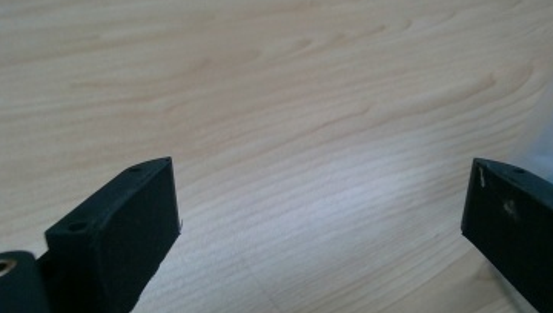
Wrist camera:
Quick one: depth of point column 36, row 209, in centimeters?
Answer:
17.7
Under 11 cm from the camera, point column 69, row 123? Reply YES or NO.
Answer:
NO
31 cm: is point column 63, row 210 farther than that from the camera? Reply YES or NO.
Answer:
NO
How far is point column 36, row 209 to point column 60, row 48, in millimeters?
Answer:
147
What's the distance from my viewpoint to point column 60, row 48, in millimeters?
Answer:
262
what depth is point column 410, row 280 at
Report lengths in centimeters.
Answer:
16.7
